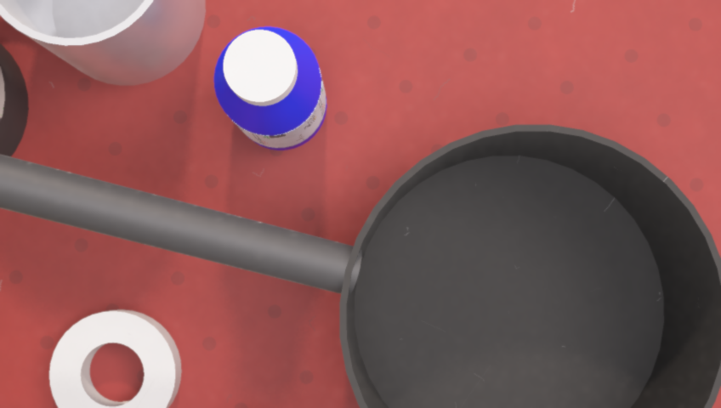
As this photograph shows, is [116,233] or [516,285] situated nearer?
[116,233]

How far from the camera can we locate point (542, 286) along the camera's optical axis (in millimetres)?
586

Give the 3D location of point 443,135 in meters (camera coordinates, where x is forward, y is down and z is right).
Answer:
(0.594, -0.036, 0.043)

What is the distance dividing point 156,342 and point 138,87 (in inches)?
5.24

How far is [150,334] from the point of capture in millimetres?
571

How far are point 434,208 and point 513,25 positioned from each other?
105 mm

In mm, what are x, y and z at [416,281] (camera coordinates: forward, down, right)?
(586, 40, 29)

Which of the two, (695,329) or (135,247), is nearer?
(695,329)

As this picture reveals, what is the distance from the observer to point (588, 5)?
0.597 m

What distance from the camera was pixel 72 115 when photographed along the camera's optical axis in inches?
23.44

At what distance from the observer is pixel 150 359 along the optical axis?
570 mm

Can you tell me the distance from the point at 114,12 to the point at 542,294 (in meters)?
0.265

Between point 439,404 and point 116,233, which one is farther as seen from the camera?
point 439,404

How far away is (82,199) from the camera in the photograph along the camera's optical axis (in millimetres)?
477

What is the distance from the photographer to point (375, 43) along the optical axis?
59.6 centimetres

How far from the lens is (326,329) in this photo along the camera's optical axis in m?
0.589

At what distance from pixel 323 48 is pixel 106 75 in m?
0.112
